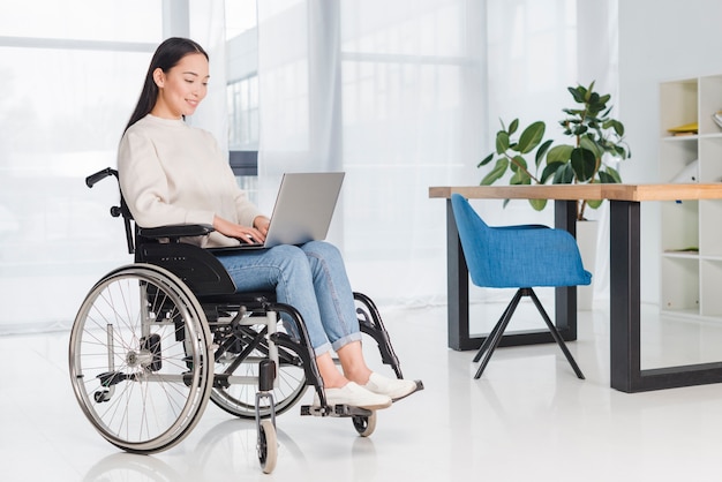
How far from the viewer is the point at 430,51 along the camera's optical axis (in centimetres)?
580

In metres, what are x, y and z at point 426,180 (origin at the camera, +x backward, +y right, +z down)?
(-5.83, 0.39, -0.36)

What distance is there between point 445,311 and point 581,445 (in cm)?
290

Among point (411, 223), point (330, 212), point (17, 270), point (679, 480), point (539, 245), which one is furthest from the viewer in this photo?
point (411, 223)

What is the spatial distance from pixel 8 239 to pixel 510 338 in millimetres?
2530

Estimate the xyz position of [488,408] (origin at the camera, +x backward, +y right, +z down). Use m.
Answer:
(-3.08, 0.40, 0.53)

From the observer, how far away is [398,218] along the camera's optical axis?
576 cm

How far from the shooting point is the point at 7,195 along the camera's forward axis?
4.88 meters

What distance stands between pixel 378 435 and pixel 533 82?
3.76 metres

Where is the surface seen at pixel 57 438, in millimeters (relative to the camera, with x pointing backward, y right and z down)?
(-2822, -872, 568)

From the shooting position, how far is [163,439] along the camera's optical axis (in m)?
2.51

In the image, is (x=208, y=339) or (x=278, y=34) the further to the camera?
(x=278, y=34)

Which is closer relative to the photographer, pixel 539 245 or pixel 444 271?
pixel 539 245

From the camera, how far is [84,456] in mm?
2631

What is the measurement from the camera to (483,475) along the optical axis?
2354 millimetres

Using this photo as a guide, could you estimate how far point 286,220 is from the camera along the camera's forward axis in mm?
2580

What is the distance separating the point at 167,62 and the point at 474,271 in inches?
54.4

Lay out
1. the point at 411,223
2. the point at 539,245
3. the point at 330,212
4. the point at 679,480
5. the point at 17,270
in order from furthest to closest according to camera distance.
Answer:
the point at 411,223 → the point at 17,270 → the point at 539,245 → the point at 330,212 → the point at 679,480

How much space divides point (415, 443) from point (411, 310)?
295 centimetres

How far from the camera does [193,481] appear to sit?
93.4 inches

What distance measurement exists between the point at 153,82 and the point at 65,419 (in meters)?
1.09

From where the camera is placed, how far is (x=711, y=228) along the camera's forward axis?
4.98 meters

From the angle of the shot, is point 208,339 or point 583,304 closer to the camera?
point 208,339
